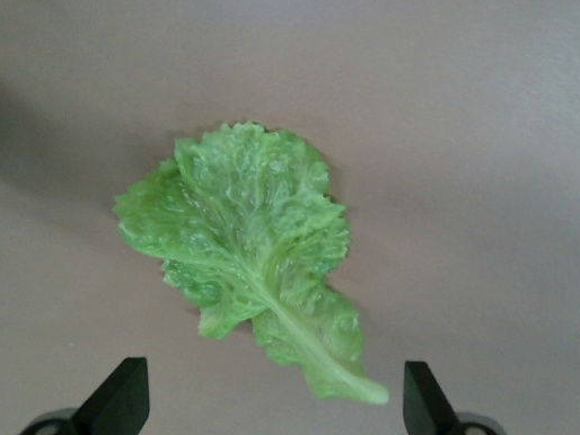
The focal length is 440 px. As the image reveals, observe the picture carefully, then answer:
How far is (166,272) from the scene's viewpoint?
256 millimetres

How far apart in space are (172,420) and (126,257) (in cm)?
13.3

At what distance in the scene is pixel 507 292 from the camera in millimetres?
243

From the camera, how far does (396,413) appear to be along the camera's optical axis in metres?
0.29

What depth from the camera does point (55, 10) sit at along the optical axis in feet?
0.69

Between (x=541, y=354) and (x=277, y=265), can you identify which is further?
(x=541, y=354)

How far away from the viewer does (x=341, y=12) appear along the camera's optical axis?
19.6cm

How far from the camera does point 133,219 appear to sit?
22.3 centimetres

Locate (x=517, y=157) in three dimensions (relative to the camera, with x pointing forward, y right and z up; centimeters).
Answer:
(21.2, 11.4, 3.0)

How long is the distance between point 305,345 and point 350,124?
0.381 ft

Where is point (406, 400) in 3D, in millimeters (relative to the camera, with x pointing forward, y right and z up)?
(141, 38, -60)

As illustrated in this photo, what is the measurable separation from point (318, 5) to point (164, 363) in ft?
0.77

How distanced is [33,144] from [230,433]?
0.23 m

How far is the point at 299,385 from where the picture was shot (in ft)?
0.94

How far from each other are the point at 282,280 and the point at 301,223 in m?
0.04

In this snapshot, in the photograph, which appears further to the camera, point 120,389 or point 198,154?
point 198,154

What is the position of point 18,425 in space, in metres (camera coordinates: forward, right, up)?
(0.334, -0.202, -0.155)

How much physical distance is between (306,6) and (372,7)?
30mm

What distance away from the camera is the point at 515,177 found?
0.22m

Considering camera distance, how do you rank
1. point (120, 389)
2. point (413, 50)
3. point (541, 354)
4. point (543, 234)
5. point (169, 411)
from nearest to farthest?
point (120, 389)
point (413, 50)
point (543, 234)
point (541, 354)
point (169, 411)

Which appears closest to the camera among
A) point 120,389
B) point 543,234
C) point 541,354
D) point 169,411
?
point 120,389

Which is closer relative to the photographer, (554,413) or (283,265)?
(283,265)

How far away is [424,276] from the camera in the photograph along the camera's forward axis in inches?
9.61
